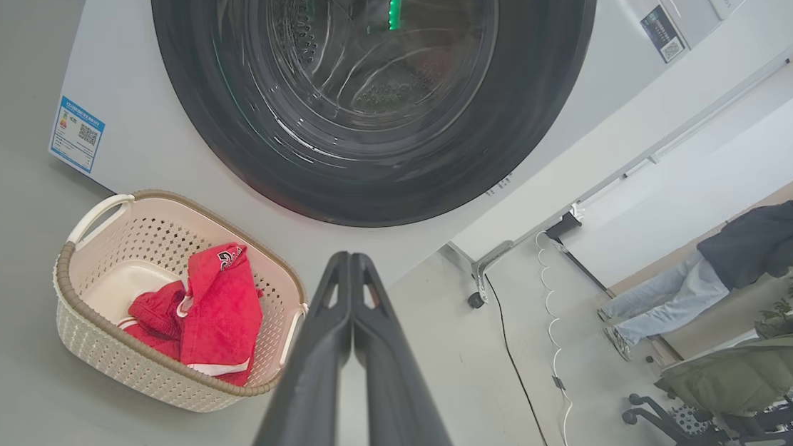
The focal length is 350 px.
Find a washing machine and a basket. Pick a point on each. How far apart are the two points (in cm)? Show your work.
Washing machine: pixel (340, 91), depth ~ 44.3 cm
Basket: pixel (118, 262), depth ~ 46.1 cm
Difference across the image ~ 37.4 cm
Depth difference = 46.1 - 44.3 = 1.8 cm
Total distance = sqrt(difference across the image**2 + depth difference**2) = sqrt(37.4**2 + 1.8**2) = 37.4 cm
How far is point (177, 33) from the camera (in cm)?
36.9
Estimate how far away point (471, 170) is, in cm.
42.3
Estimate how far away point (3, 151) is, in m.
0.443
